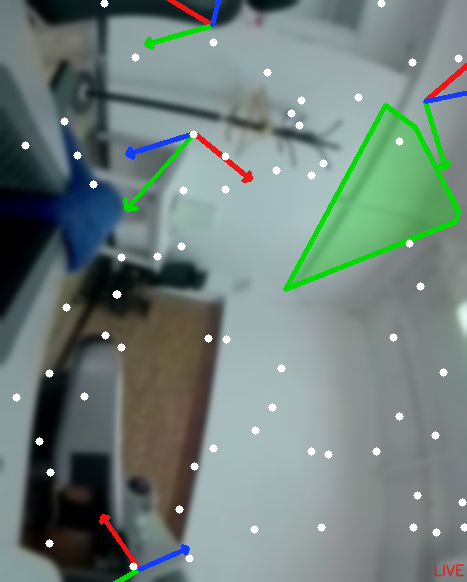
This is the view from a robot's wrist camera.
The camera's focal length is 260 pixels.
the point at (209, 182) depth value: 1.98m
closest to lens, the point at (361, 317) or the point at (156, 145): the point at (156, 145)
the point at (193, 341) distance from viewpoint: 2.84m
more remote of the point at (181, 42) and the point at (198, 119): the point at (198, 119)
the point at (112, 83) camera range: 1.32m
